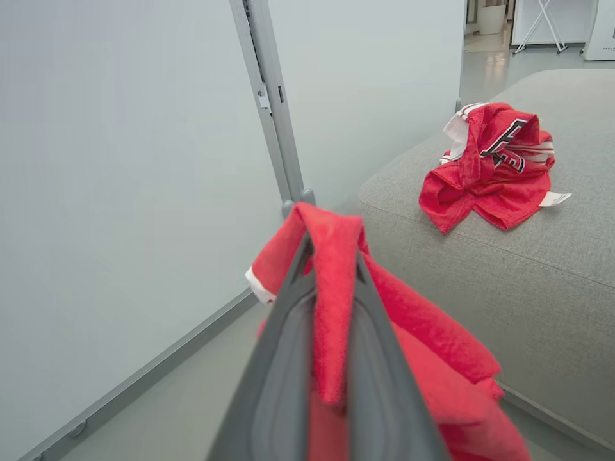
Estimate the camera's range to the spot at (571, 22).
249.4 cm.
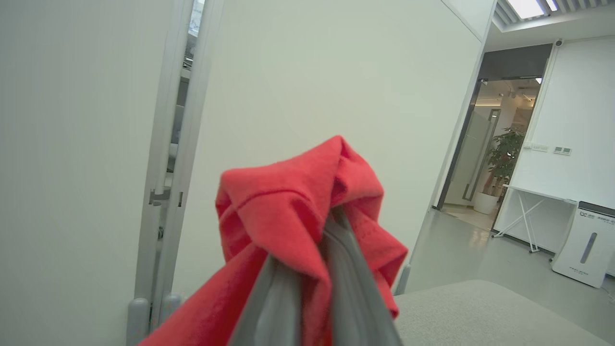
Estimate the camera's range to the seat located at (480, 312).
51.3 cm.
